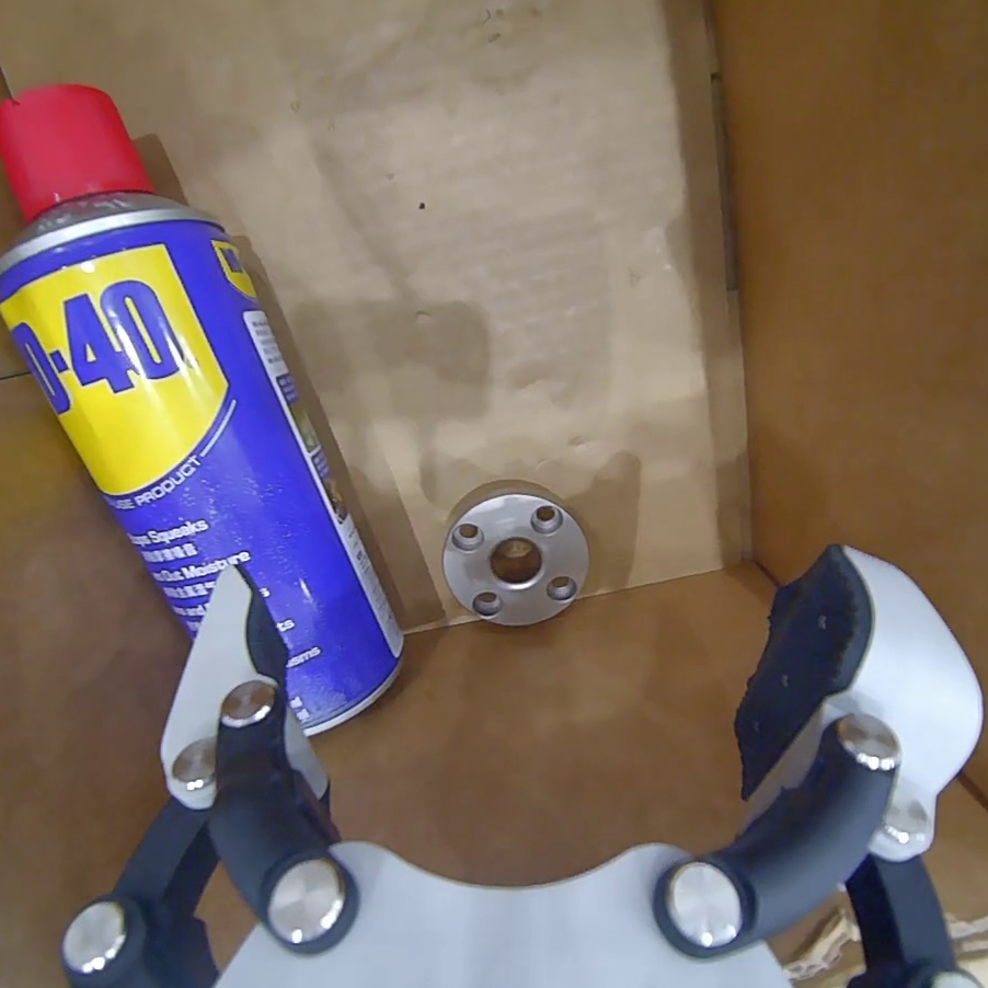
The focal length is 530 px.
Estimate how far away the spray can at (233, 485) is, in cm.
14.5
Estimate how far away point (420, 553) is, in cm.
22.0
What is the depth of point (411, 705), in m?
0.19
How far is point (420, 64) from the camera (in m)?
0.15
